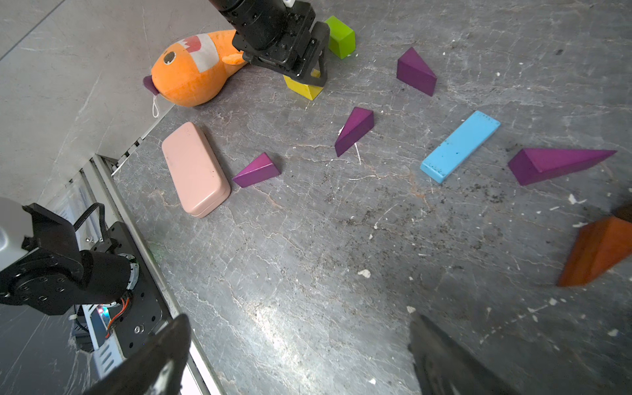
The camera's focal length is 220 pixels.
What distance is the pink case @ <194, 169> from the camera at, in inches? That's 13.3 in.
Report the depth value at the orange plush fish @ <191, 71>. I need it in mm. Maybe 358 mm.
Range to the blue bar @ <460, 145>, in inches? Roughly 9.7 in from the viewpoint.
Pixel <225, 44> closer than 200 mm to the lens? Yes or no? No
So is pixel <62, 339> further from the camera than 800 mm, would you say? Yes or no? No
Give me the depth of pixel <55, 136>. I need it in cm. Its depth is about 43.3 cm.
